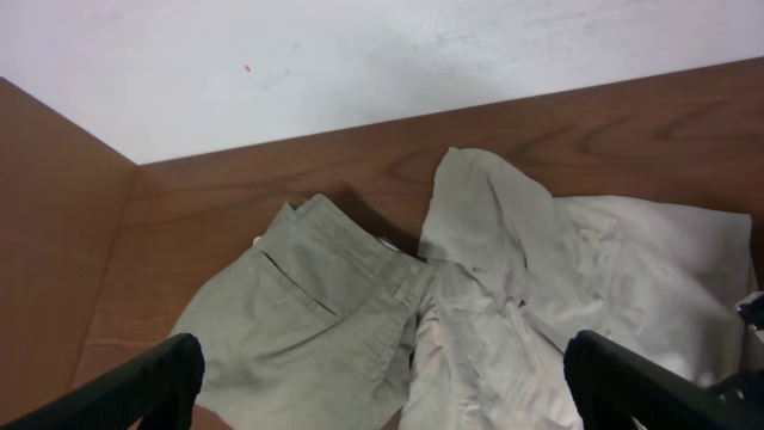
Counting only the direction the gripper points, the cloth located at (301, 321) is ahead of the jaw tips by 0.259 m.
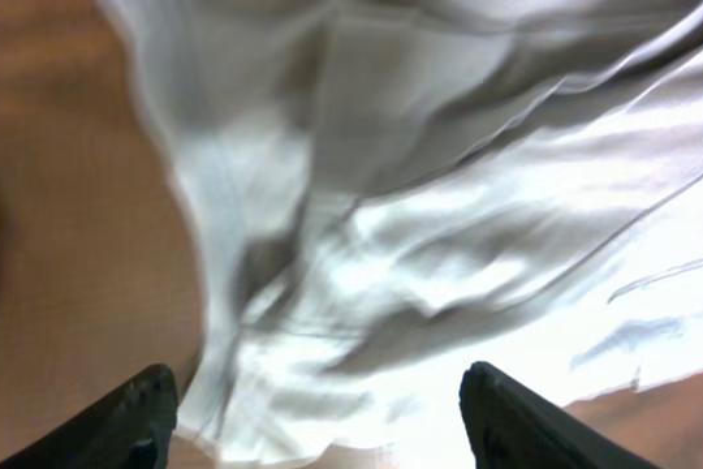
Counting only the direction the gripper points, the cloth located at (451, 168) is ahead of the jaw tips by 0.076 m.
